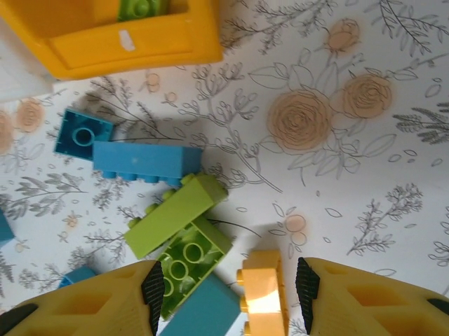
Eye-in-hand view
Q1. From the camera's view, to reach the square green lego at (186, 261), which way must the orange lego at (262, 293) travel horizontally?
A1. Left

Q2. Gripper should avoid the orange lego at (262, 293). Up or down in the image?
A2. Up

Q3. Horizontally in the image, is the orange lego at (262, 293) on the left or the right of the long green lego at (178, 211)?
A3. Right

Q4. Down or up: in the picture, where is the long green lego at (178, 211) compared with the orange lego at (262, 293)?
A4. Up

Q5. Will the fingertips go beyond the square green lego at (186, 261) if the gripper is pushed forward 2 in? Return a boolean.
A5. False

